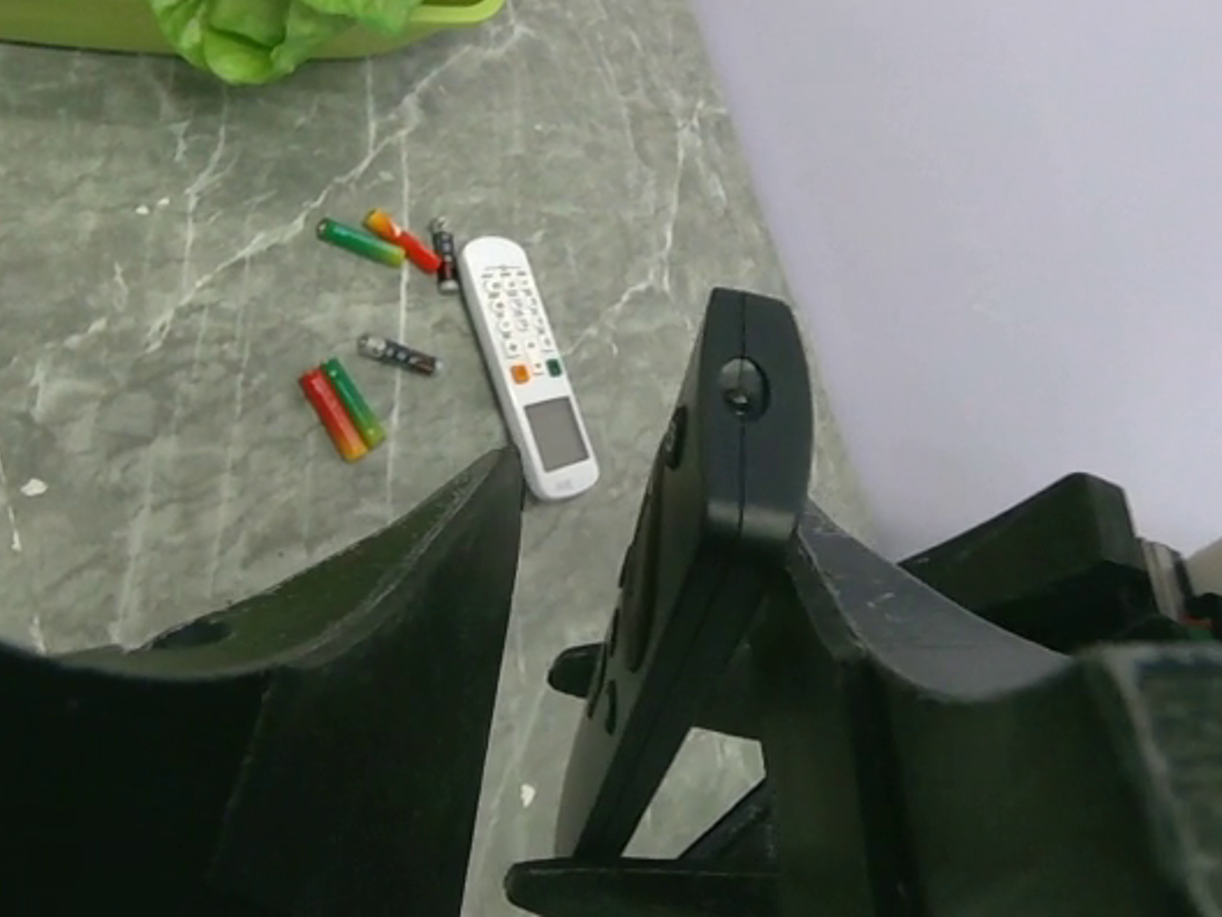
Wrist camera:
- nearest to cam (the white remote|the remote control at (727, 478)): remote control
- the white remote measured length (centimetres): 14.5
